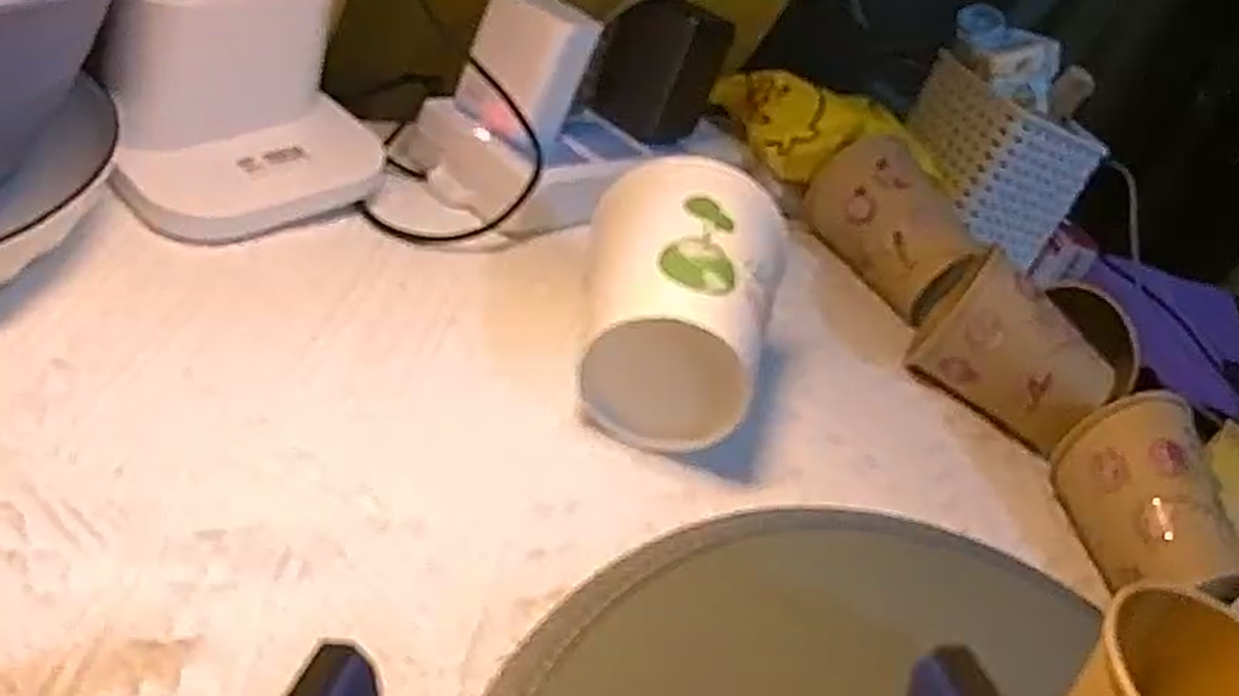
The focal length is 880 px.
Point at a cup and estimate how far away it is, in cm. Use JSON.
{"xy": [685, 269], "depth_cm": 26.4}
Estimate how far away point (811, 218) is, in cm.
46.4
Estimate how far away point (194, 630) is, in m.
0.170
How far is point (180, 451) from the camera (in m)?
0.202
